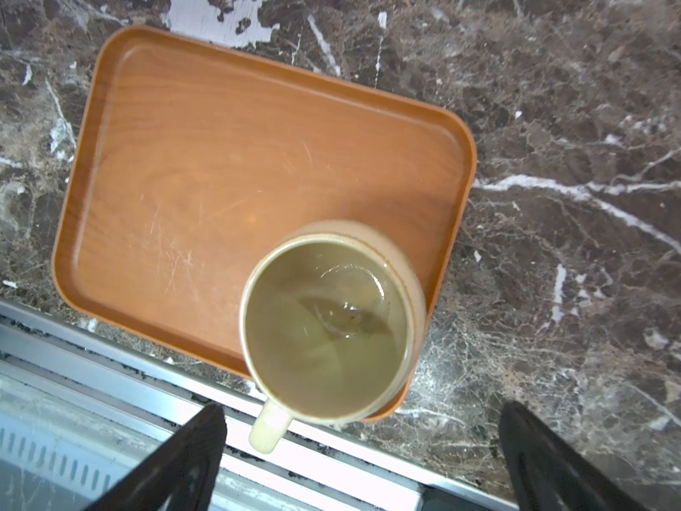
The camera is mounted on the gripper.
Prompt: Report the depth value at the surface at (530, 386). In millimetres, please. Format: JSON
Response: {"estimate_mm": 204}

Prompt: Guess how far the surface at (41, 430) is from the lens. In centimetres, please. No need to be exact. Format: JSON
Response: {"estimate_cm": 28}

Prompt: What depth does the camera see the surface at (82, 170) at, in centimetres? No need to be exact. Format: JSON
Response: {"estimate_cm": 26}

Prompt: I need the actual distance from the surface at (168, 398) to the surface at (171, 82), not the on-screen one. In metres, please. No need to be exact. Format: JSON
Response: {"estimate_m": 0.25}

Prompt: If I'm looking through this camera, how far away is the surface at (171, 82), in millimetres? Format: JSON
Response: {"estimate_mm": 246}

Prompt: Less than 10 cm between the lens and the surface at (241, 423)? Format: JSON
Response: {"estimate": false}

